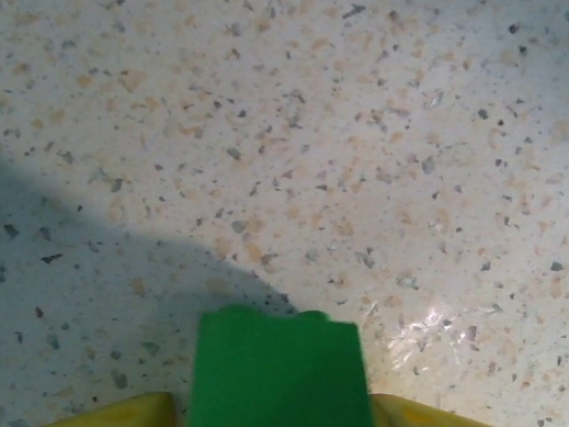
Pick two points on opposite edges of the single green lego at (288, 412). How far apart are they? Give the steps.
Real size ≈ 3.1 cm
Opposite edges: (188, 408), (372, 416)
Size in the image = √((372 − 188)² + (416 − 408)²) = 184 px
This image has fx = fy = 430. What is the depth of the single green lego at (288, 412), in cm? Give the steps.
Distance = focal length × real size ÷ size in the image = 430 × 3.1 ÷ 184 = 7.2 cm
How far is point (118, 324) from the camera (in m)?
0.093
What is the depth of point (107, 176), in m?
0.092
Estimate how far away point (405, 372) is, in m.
0.099
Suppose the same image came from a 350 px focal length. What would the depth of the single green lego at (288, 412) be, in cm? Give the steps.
Distance = focal length × real size ÷ size in the image = 350 × 3.1 ÷ 184 = 5.9 cm
